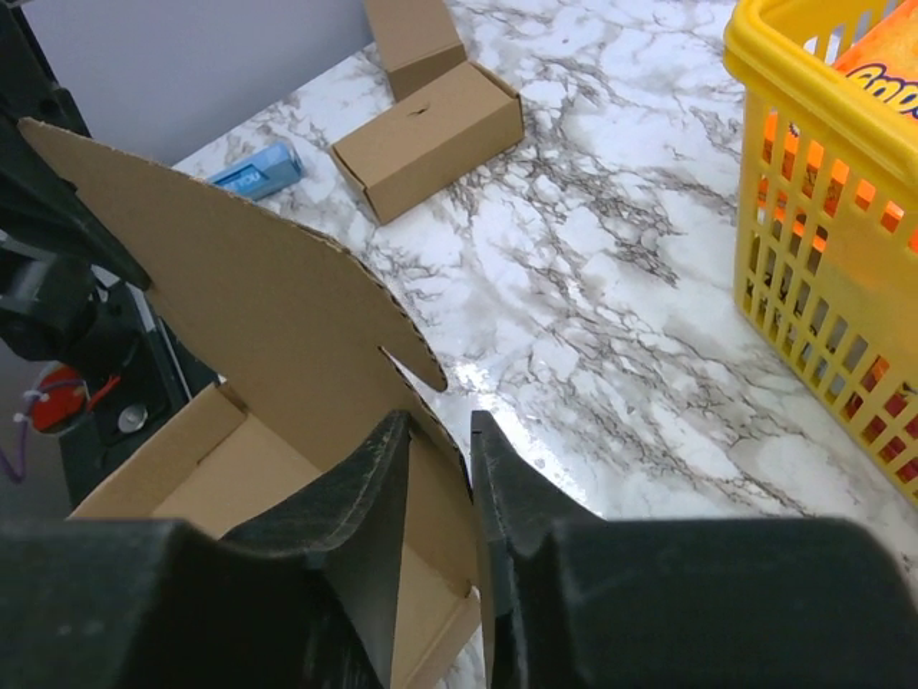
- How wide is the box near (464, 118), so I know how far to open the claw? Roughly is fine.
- 10 cm
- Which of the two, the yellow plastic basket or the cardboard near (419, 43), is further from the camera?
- the cardboard
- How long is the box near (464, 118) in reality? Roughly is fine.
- 19 cm
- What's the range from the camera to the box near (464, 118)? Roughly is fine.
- 56 cm
